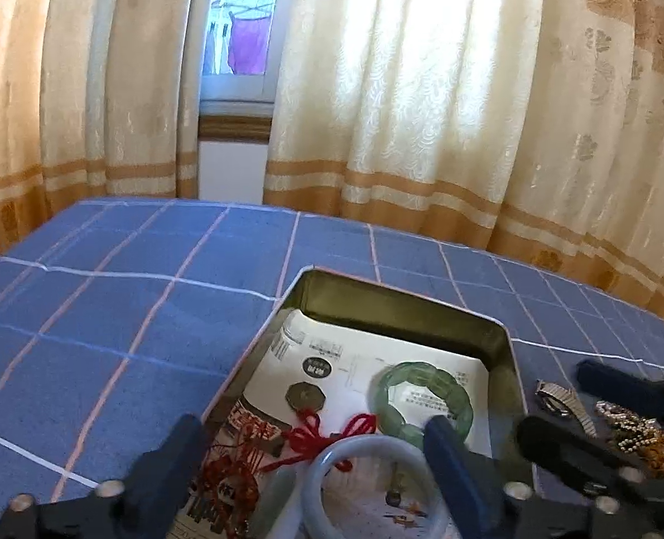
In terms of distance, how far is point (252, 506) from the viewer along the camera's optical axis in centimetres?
12.0

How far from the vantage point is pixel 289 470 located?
0.144 metres

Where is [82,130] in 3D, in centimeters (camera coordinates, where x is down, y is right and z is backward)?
(-37.9, -59.8, -63.8)

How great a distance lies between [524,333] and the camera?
1.002ft

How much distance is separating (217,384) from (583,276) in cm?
114.3

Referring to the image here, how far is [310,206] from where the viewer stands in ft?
2.617

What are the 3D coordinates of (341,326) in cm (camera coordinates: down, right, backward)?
(4.3, 0.7, -25.4)

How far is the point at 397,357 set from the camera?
0.765ft

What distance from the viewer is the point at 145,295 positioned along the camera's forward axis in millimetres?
247

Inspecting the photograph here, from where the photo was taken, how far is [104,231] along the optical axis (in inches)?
13.32

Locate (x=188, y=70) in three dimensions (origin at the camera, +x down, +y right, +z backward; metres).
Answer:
(-0.454, -0.299, -0.618)

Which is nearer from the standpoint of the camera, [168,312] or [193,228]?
[168,312]

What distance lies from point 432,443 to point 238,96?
35.18 inches

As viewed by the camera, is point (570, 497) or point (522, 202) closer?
point (570, 497)

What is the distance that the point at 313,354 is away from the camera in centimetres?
22.5

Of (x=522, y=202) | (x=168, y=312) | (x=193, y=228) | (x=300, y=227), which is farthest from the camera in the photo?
(x=522, y=202)

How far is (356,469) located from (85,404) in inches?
6.28

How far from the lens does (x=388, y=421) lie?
176 millimetres

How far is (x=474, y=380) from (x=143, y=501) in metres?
0.222

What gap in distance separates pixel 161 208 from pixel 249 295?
23.5 cm

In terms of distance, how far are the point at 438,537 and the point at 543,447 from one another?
6.7cm

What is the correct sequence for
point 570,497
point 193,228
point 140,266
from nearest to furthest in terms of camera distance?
1. point 570,497
2. point 140,266
3. point 193,228

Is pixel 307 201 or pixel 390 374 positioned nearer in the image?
pixel 390 374
